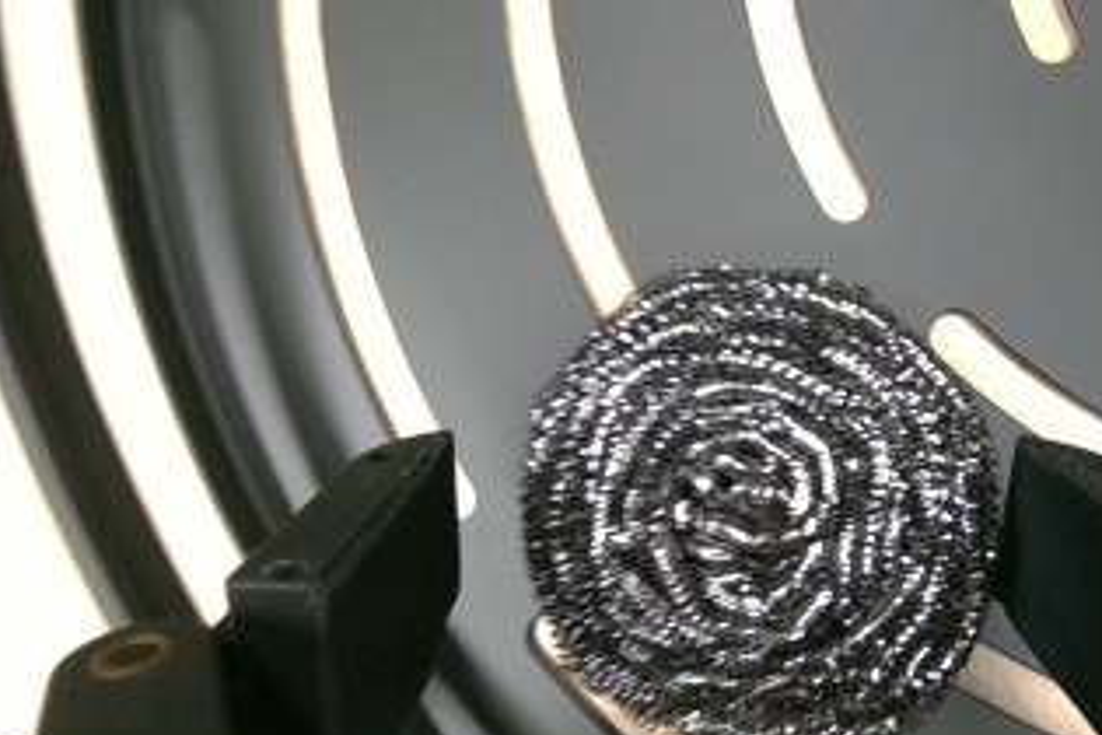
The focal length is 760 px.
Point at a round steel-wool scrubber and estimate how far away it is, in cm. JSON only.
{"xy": [764, 463], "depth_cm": 10.5}
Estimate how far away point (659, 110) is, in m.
0.126
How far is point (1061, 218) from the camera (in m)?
0.121
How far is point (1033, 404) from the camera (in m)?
0.121
